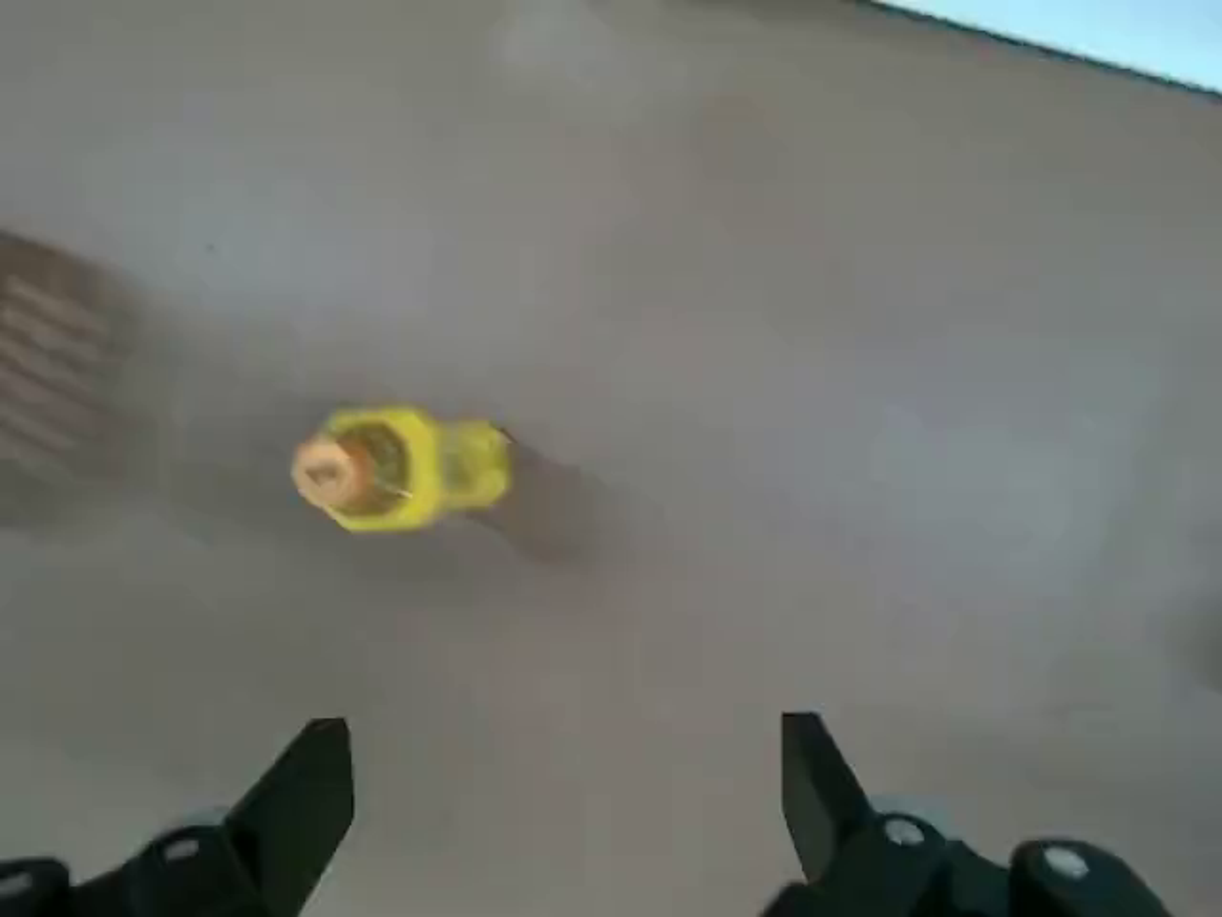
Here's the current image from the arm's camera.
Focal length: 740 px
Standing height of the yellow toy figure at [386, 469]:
207 millimeters
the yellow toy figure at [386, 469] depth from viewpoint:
345 millimeters
